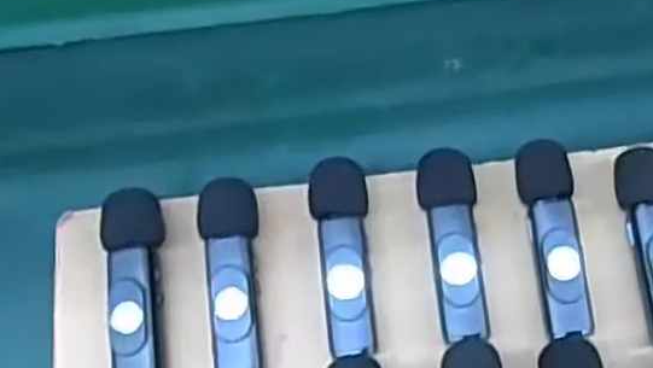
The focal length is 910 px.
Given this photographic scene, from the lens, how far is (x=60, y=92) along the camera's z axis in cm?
34.6

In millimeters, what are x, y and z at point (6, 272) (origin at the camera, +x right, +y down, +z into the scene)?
(-106, 29, 317)

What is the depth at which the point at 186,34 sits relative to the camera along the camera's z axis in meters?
0.36

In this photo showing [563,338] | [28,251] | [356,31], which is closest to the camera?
[563,338]

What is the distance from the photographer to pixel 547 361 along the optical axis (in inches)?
11.12

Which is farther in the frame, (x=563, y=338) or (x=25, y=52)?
(x=25, y=52)

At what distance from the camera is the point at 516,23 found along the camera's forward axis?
34.3 centimetres

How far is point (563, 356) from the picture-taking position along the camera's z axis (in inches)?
11.10

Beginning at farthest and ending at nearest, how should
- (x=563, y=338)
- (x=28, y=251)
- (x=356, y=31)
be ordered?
(x=356, y=31)
(x=28, y=251)
(x=563, y=338)

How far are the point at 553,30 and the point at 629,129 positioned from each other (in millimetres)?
51

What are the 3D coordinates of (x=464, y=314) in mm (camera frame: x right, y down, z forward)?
(44, 42, 289)

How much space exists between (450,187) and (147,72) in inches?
4.92

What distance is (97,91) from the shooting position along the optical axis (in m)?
0.34

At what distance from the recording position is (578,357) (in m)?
0.28

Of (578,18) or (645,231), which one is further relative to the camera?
(578,18)

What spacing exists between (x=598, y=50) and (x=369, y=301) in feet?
0.43

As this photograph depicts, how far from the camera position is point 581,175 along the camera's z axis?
1.023 ft

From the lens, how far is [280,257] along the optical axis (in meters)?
0.31

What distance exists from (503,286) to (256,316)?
0.271 ft

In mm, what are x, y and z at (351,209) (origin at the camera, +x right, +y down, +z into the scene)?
(9, 8, 304)

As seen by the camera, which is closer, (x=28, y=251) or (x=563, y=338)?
(x=563, y=338)

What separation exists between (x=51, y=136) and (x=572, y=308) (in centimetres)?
19.1

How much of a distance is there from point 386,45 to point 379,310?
4.06 inches
